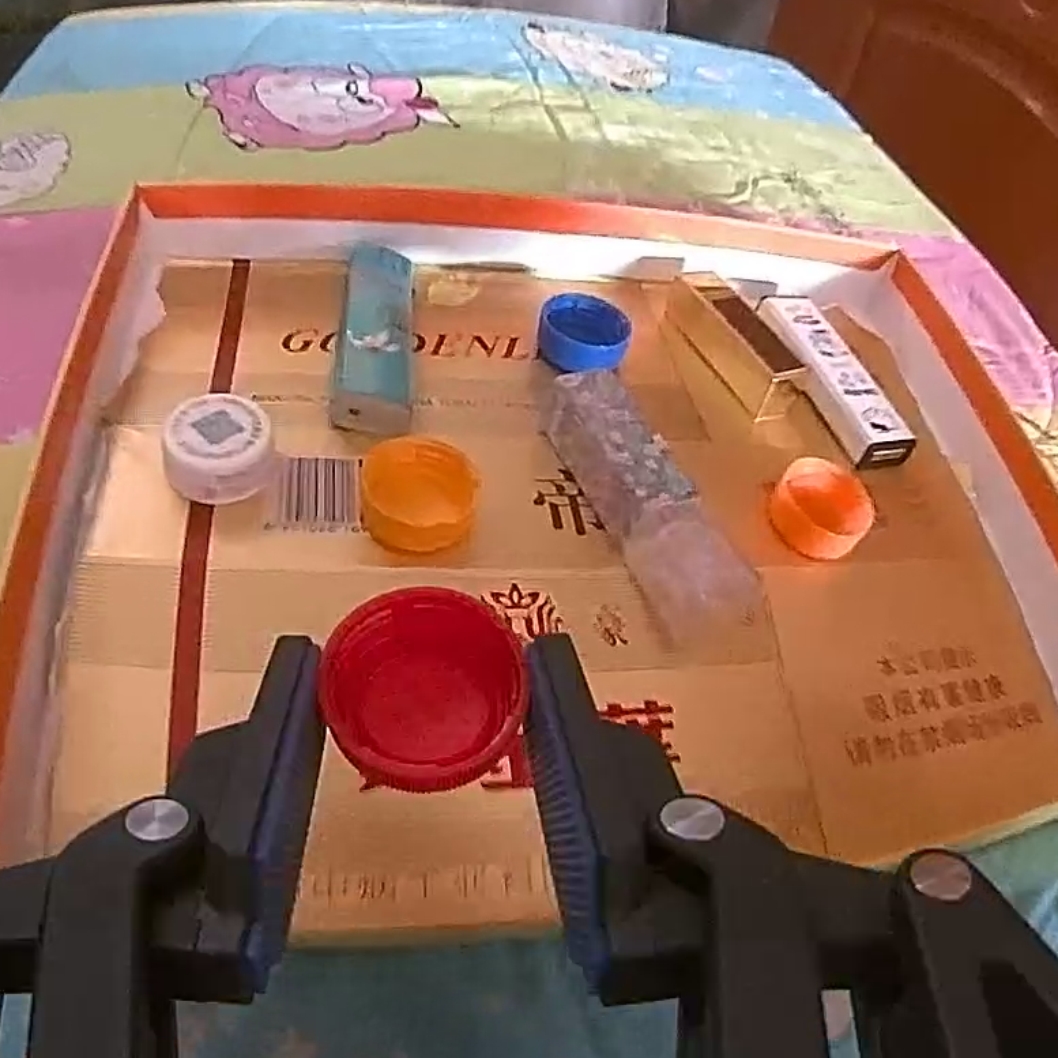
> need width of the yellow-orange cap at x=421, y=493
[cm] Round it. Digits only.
3
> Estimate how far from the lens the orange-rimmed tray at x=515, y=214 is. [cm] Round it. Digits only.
28
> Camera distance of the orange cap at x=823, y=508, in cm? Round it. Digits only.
22
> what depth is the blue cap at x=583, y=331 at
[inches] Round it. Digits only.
11
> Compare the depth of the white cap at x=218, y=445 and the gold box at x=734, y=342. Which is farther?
gold box
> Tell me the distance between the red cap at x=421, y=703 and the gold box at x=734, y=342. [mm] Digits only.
193
